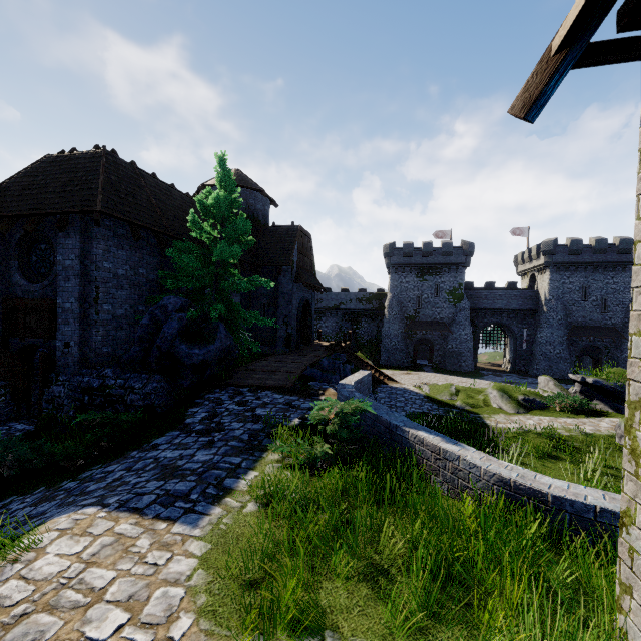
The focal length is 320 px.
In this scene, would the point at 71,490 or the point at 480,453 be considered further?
the point at 71,490

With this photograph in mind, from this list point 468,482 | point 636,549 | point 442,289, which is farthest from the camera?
point 442,289

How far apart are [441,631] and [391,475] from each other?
2.46 meters

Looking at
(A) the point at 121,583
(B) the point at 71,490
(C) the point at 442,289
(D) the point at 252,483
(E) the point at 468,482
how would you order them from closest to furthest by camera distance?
(A) the point at 121,583 < (E) the point at 468,482 < (D) the point at 252,483 < (B) the point at 71,490 < (C) the point at 442,289

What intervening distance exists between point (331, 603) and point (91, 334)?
1163cm

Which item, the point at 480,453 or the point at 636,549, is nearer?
the point at 636,549

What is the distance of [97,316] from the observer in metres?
11.1

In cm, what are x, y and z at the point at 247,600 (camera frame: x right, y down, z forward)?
(-71, 272, 311)

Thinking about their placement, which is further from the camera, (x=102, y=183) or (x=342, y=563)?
(x=102, y=183)

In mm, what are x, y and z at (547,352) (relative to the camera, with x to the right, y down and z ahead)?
(28512, 3965, 40281)

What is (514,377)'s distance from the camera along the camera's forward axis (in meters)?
39.1

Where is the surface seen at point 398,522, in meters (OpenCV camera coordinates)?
(0.92, 2.40, 3.81)

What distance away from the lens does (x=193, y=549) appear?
3.73m

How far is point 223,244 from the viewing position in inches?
471

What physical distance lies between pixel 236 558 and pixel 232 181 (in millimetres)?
13577

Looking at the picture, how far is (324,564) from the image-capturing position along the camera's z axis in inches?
141

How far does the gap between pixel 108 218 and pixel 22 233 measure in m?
3.60

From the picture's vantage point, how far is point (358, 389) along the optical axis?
10633 millimetres

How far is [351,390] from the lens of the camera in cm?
903

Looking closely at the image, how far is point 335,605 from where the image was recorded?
307 cm

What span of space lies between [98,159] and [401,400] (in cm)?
1777

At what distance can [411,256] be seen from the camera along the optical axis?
1735 inches

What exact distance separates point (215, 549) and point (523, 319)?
1981 inches
